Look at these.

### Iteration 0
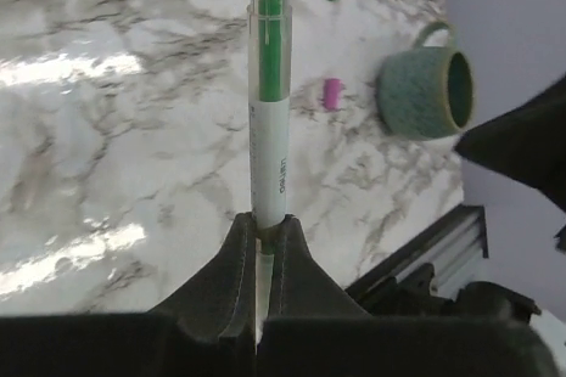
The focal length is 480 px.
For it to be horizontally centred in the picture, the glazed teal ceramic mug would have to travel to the left.

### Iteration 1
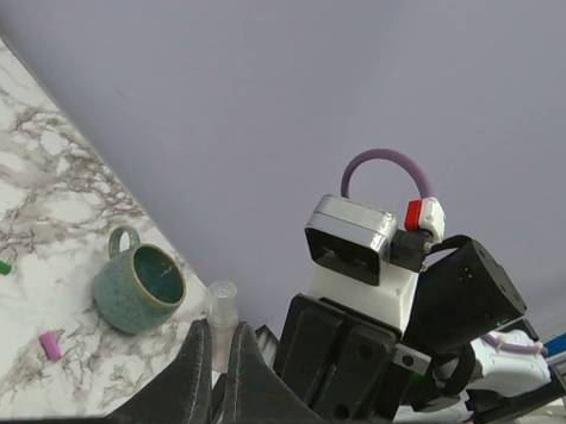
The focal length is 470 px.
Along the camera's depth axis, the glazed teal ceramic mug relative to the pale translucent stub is farther.
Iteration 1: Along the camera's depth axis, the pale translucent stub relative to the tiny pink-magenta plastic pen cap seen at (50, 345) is closer.

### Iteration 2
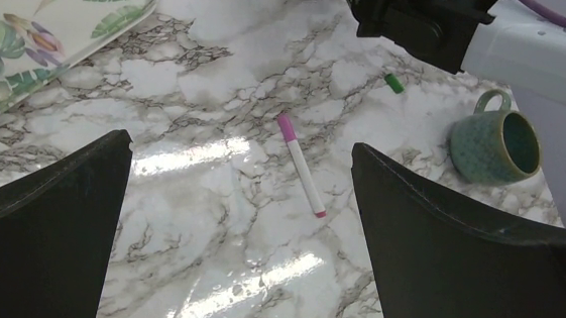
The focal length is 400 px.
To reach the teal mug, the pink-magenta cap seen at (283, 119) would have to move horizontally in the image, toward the right.
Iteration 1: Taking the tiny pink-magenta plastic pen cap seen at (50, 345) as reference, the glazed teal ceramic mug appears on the right side in the photo.
